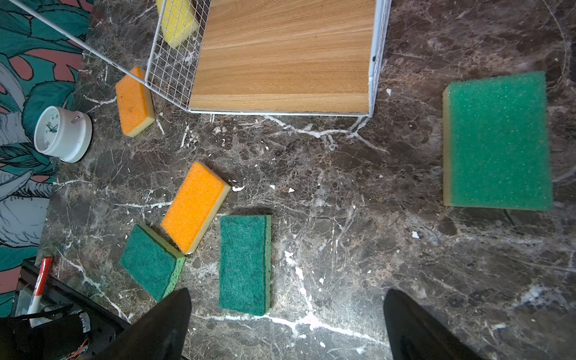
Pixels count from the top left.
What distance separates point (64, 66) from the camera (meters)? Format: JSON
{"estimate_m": 0.550}

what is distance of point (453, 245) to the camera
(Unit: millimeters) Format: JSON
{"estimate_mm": 206}

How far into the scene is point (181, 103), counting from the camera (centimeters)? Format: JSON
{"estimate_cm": 37.4}

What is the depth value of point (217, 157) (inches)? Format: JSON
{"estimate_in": 13.0}

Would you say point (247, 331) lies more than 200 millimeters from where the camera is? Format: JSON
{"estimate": true}

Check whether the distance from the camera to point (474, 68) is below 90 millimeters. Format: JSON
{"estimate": false}

